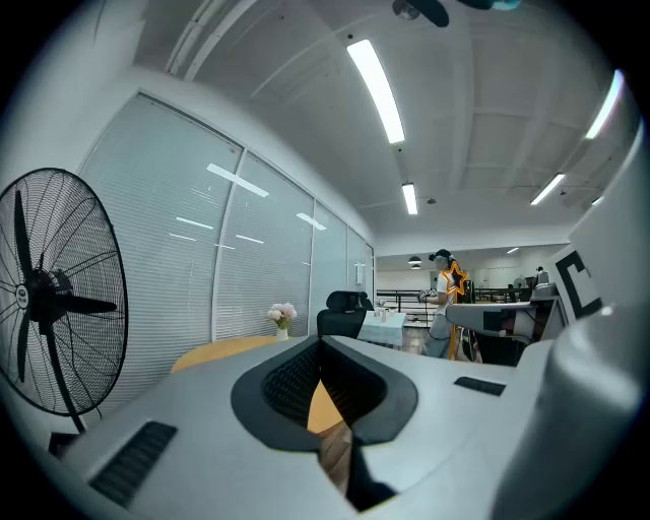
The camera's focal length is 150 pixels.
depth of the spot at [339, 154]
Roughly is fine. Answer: The spot at [339, 154] sits about 2.5 m away.
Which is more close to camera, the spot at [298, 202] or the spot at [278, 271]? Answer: The closer one is the spot at [278, 271].
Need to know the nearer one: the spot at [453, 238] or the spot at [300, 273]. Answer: The spot at [300, 273] is closer to the camera.
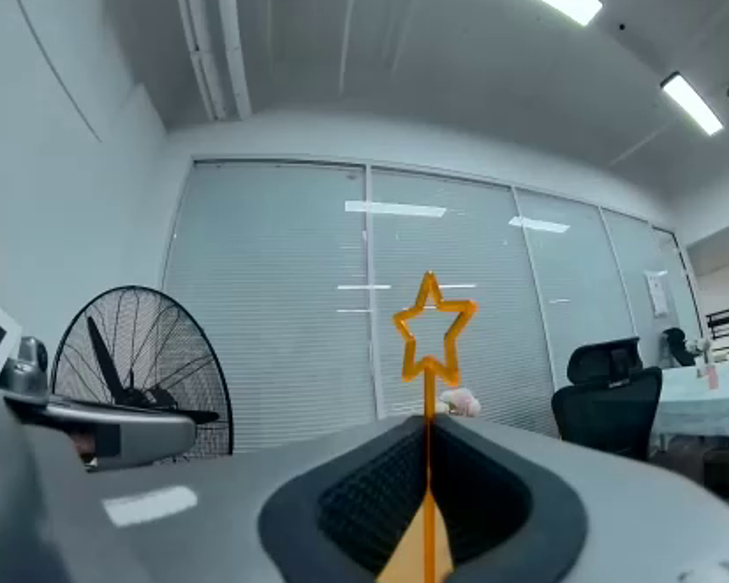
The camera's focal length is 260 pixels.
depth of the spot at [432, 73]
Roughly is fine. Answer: The spot at [432, 73] sits about 1.9 m away.
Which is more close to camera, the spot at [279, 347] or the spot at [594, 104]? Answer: The closer one is the spot at [279, 347].
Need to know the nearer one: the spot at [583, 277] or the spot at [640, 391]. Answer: The spot at [640, 391] is closer to the camera.
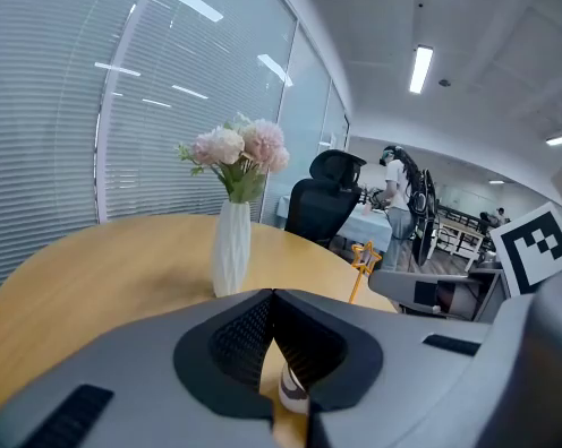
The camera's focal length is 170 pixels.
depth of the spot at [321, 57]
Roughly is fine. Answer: The spot at [321, 57] sits about 1.4 m away.
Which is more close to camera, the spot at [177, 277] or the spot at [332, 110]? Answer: The closer one is the spot at [177, 277].
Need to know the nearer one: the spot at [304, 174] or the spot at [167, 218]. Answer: The spot at [167, 218] is closer to the camera.
